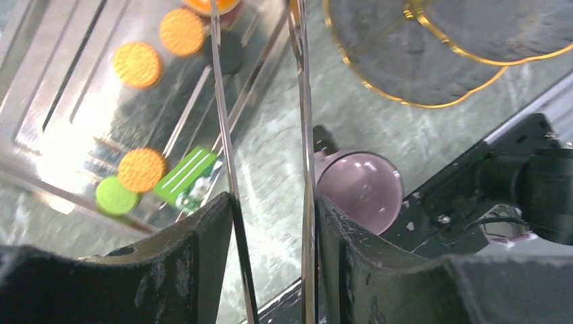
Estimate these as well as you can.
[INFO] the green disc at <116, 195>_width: 4.6 cm
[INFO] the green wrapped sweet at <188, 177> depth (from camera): 30.9 cm
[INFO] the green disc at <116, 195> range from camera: 32.6 cm
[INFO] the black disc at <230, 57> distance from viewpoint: 32.2 cm
